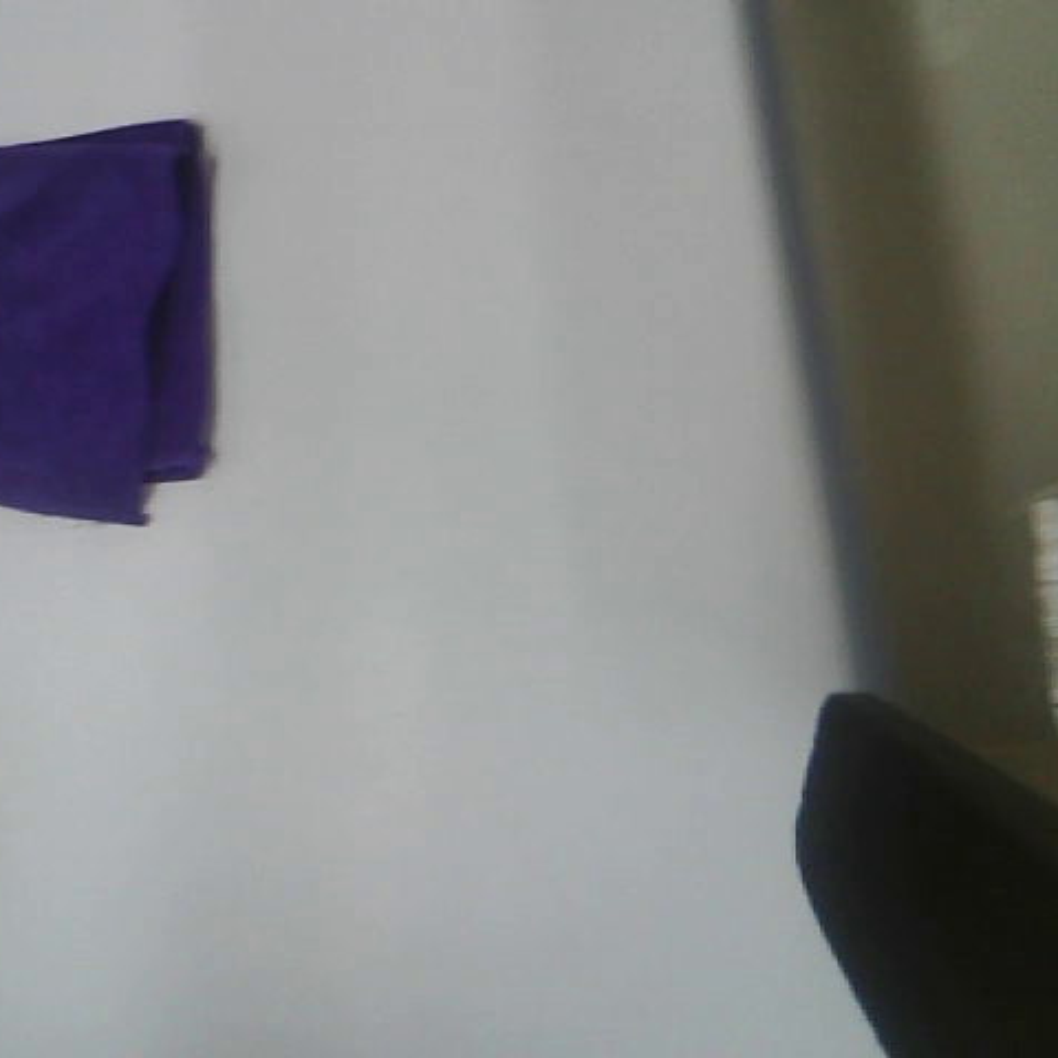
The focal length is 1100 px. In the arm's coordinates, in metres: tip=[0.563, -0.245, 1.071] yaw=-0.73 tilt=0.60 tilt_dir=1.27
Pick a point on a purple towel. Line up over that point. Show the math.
Purple towel: pixel (40, 375)
Spot straight below the gripper: (595, 712)
Offset right in the image ≈ -0.231 m
Offset up in the image ≈ 0.141 m
Image right, in the arm's axes = (cos(yaw), sin(yaw)) = (cos(-0.73), sin(-0.73)) = (0.745, -0.667)
Image up, in the arm's axes = (-sin(yaw), cos(yaw)) = (0.667, 0.745)
Move = offset right · image right + offset up · image up = -0.231 · (0.745, -0.667) + 0.141 · (0.667, 0.745) = (-0.078, 0.259) m
New position = tip + move = (0.563, -0.245) + (-0.078, 0.259) = (0.485, 0.014) m
Distance to move = √((-0.078)² + 0.259²) = 0.270 m
Lined up before moving (within 0.02 m)? 0.270 ≥ 0.02, so no
